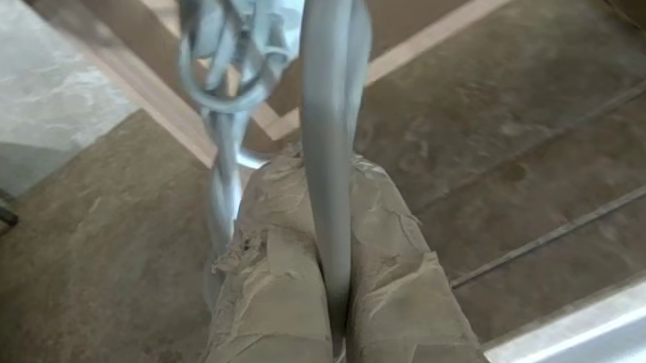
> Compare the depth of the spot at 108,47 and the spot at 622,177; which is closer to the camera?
the spot at 108,47
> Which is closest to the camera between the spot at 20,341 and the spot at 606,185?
the spot at 606,185
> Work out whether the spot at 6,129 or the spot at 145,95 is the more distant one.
the spot at 6,129
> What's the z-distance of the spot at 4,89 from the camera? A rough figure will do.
33in
